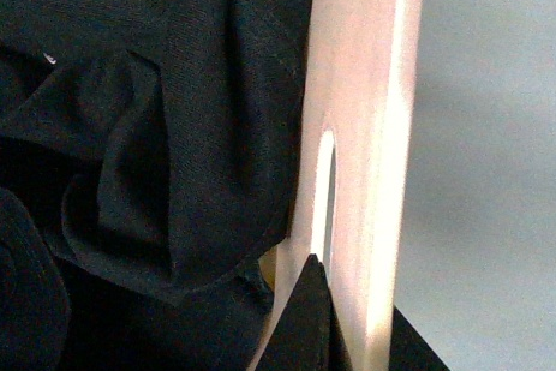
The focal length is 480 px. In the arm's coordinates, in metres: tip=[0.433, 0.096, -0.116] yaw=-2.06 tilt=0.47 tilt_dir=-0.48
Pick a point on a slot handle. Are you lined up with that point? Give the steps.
Slot handle: pixel (324, 179)
Going straight down, the gripper lands at: (305, 227)
Offset right in the picture ≈ 0.002 m
Offset up in the picture ≈ 0.017 m
Picture right, in the arm's axes = (cos(yaw), sin(yaw)) = (cos(-2.06), sin(-2.06)) = (-0.470, -0.883)
Picture up, in the arm's axes = (-sin(yaw), cos(yaw)) = (0.883, -0.470)
Move = offset right × picture right + offset up × picture up = 0.002 × (-0.470, -0.883) + 0.017 × (0.883, -0.470) = (0.014, -0.010) m
Target = tip + move = (0.433, 0.096) + (0.014, -0.010) = (0.447, 0.086) m
Distance to move = √(0.014² + (-0.010)²) = 0.017 m
Lined up (within 0.02 m)? 0.017 < 0.02, so yes
